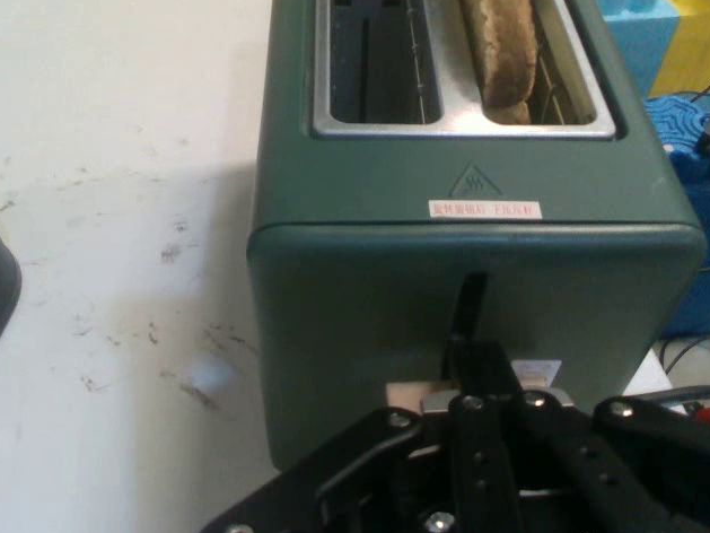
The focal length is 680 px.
Operator: Depth estimate for the toaster near (365, 290), please. Give it in cm. Round it. Number only.
Robot: 19
Operator: distance camera the toast near (502, 53)
Give it in cm. Round it. Number only.
Robot: 21
Operator: Do you think pixel (526, 426) or pixel (87, 385) is closer to the camera?
Robot: pixel (526, 426)
Operator: Give the depth of pixel (528, 289) relative to the camera. Give it in cm. Round it. Number only.
Robot: 19
Operator: How far does pixel (528, 439) lie from the point of view of this shot, in cm? Round it. Number only.
Robot: 13
